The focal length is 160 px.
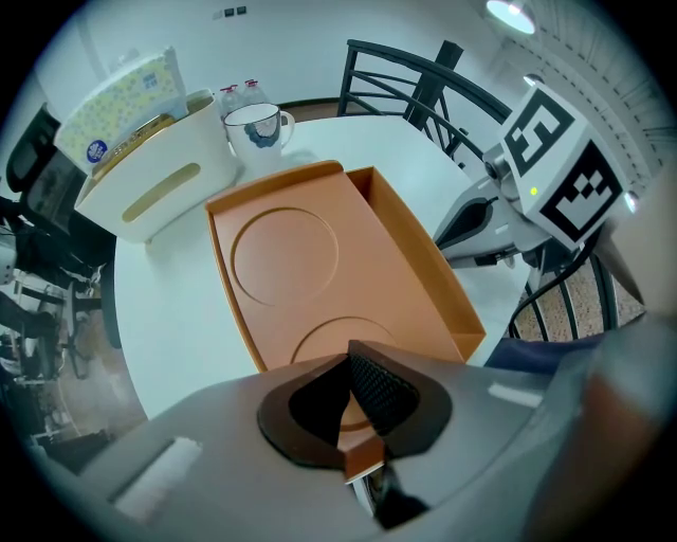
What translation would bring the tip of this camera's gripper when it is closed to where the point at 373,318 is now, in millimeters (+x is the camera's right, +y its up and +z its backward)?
(16, 17, -4)

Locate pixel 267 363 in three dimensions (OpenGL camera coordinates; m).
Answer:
(-0.049, -0.062, -0.090)

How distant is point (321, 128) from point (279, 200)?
0.294 m

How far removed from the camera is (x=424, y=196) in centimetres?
26.8

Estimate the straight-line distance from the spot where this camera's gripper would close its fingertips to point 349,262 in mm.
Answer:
61

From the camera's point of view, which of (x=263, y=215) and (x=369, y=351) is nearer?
(x=369, y=351)

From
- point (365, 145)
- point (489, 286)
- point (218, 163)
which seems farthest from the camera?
point (365, 145)

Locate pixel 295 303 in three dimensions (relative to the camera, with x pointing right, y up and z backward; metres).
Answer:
(-0.032, -0.024, -0.107)

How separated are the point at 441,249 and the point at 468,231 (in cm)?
4.2

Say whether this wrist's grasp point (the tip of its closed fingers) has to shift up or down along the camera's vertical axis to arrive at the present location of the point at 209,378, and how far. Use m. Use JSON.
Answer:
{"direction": "down", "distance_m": 0.070}

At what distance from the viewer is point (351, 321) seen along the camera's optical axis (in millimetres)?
111

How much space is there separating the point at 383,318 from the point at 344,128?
0.403m

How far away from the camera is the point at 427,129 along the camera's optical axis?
4.502ft

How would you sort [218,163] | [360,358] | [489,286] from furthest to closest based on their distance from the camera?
1. [489,286]
2. [218,163]
3. [360,358]

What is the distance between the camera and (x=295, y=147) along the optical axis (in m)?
0.250

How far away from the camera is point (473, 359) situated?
18.8 centimetres

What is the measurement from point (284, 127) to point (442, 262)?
395 mm

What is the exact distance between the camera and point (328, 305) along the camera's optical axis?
111mm

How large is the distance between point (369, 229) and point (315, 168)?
78 mm

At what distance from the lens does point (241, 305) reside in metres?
0.098

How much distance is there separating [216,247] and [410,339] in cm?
16.6

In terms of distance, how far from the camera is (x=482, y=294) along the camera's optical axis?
227mm

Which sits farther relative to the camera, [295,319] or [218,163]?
[218,163]

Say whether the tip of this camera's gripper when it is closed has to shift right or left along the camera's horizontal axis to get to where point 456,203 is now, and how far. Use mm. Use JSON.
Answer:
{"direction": "right", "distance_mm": 131}

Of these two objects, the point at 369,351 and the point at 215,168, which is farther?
the point at 215,168

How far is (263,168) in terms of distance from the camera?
0.206m

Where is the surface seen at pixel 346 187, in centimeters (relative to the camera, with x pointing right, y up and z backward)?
(0.5, 8.0, -14.7)
